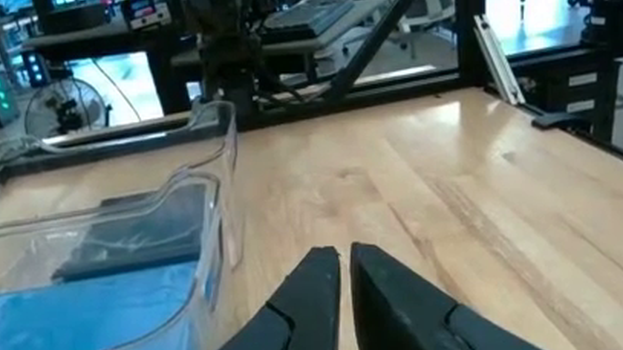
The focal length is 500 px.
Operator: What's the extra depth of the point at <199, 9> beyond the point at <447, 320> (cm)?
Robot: 46 centimetres
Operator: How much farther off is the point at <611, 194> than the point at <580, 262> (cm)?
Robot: 7 centimetres
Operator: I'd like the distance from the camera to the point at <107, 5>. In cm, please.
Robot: 119 centimetres
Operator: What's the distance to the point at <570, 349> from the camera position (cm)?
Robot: 29 centimetres
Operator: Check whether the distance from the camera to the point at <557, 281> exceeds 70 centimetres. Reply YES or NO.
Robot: NO
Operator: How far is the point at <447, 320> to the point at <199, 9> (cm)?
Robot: 52 centimetres
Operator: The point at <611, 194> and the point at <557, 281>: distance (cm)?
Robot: 14 centimetres
